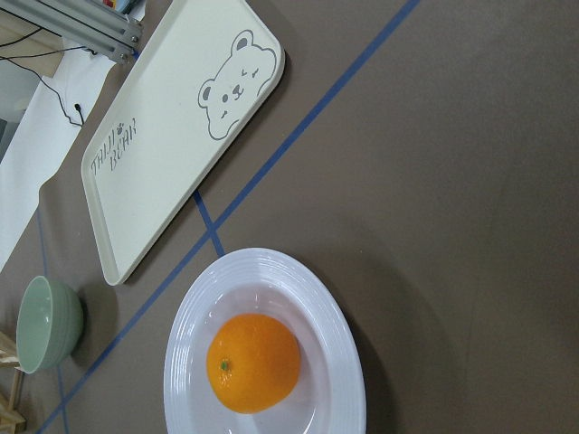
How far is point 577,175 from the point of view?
0.236 meters

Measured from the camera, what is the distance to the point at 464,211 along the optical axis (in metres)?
0.275

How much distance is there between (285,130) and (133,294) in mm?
296

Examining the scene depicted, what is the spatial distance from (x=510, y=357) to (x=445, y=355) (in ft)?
0.127

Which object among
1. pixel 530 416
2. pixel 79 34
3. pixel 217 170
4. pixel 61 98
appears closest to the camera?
pixel 530 416

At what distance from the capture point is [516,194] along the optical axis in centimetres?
25.6

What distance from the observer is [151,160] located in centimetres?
55.1

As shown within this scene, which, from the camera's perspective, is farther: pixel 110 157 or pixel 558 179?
pixel 110 157

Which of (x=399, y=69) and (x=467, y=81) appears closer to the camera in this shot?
(x=467, y=81)

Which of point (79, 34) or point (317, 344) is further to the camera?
point (79, 34)

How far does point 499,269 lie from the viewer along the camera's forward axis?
0.255 metres

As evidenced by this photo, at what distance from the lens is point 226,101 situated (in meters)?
0.462

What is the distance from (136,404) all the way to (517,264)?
0.440m

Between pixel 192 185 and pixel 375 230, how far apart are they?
23.1cm

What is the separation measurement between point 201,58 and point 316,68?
0.633 feet

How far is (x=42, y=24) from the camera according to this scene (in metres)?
0.560

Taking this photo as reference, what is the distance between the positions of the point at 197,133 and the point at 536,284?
0.378 m

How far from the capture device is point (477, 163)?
27.5cm

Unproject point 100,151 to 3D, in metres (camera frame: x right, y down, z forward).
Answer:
(-0.300, -0.102, 0.662)

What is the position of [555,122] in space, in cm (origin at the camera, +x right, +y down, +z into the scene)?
(15.9, -5.6, 24.8)

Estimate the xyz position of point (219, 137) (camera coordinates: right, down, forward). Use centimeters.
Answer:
(-7.7, -8.6, 45.9)

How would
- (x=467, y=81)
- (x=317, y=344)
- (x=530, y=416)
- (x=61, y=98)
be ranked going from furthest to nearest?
(x=61, y=98) > (x=317, y=344) > (x=467, y=81) > (x=530, y=416)

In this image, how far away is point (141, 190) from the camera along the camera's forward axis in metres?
0.555
